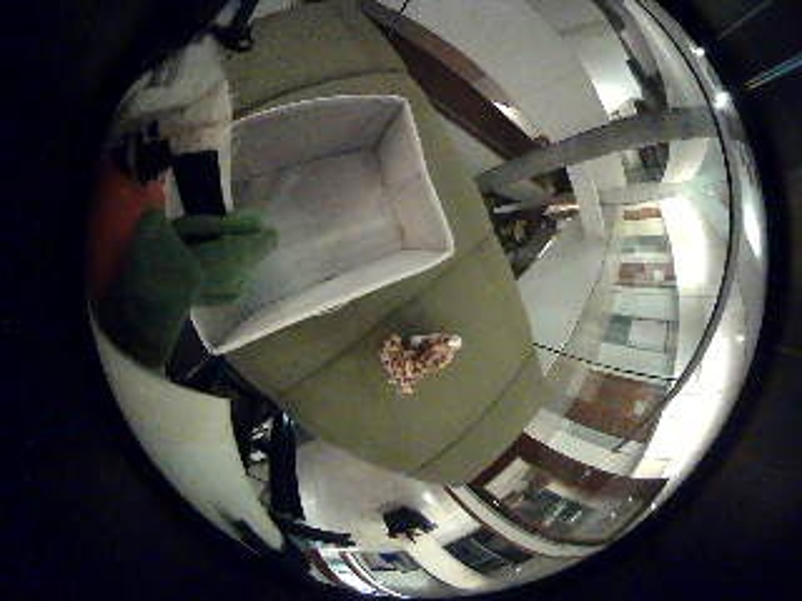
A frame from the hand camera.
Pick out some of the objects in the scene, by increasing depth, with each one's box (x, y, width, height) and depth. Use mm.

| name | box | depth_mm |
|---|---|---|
| giraffe plush toy | [378, 333, 83, 63] | 330 |
| white fabric storage bin | [193, 95, 261, 258] | 331 |

